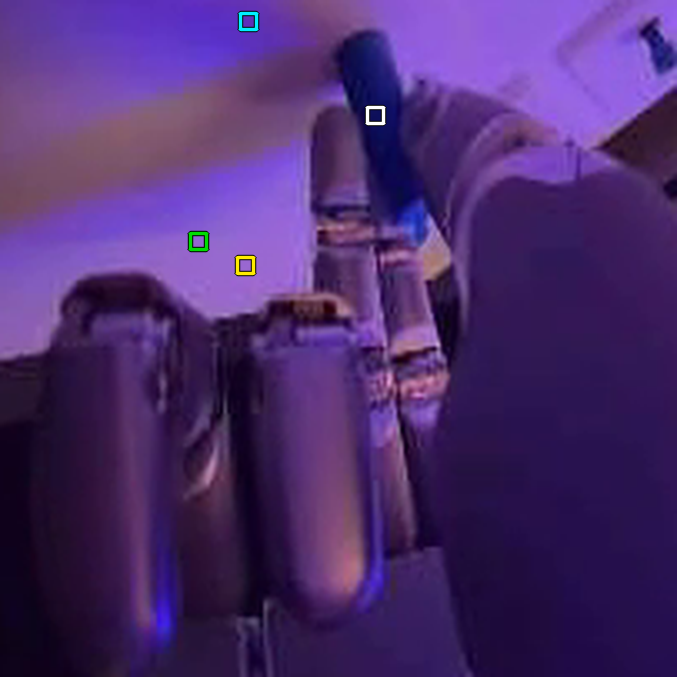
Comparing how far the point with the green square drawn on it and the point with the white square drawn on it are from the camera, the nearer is the point with the white square drawn on it.
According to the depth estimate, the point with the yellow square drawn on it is 242 millimeters from the camera.
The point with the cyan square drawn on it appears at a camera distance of 112 millimeters.
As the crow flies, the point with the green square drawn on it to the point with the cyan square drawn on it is 102 millimeters.
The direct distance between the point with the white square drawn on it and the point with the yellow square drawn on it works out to 137 millimeters.
